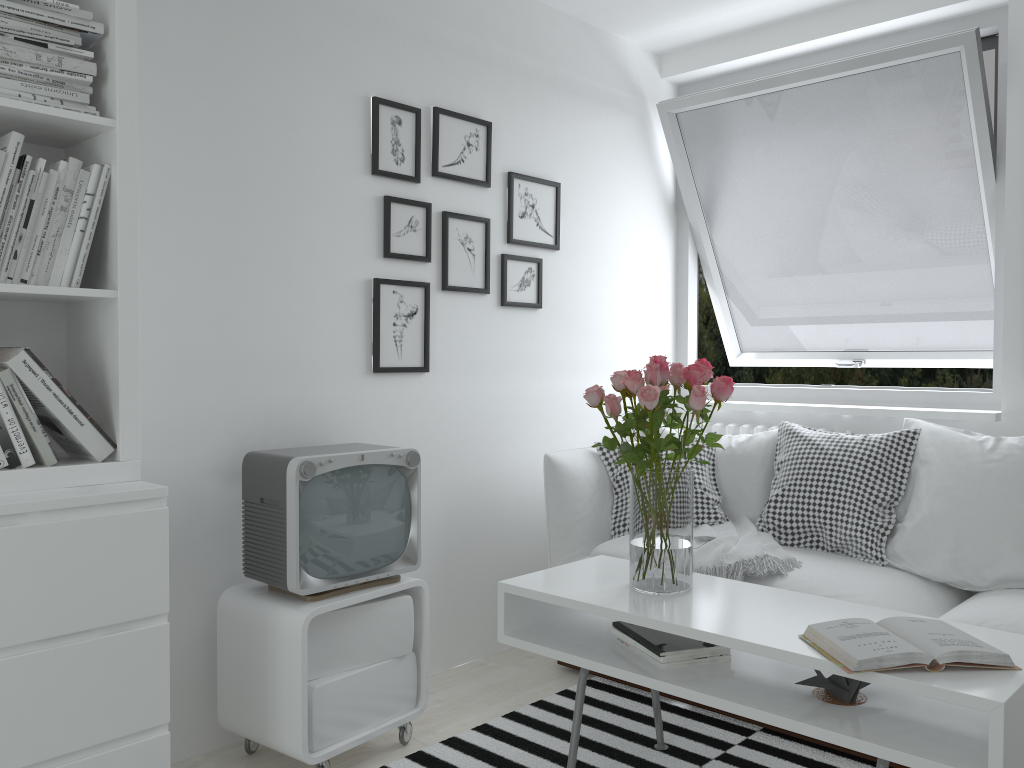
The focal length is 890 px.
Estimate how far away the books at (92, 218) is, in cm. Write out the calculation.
Endpoints: (109, 164), (74, 287)
Real size ≈ 29.2 cm
Size in the image = √((109 - 74)² + (287 - 164)²) = 128 px
Distance from the camera = focal length × real size / size in the image = 890 × 29.2 / 128 = 203.0 cm
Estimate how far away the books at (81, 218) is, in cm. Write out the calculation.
Endpoints: (96, 163), (65, 286)
Real size ≈ 28.9 cm
Size in the image = √((96 - 65)² + (286 - 163)²) = 127 px
Distance from the camera = focal length × real size / size in the image = 890 × 28.9 / 127 = 202.5 cm
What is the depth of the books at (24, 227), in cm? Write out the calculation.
Endpoints: (43, 158), (6, 282)
Real size ≈ 28.3 cm
Size in the image = √((43 - 6)² + (282 - 158)²) = 129 px
Distance from the camera = focal length × real size / size in the image = 890 × 28.3 / 129 = 195.2 cm
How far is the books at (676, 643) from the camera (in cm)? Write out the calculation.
Endpoints: (612, 625), (727, 654)
Real size ≈ 29.8 cm
Size in the image = √((727 - 612)² + (654 - 625)²) = 119 px
Distance from the camera = focal length × real size / size in the image = 890 × 29.8 / 119 = 222.9 cm
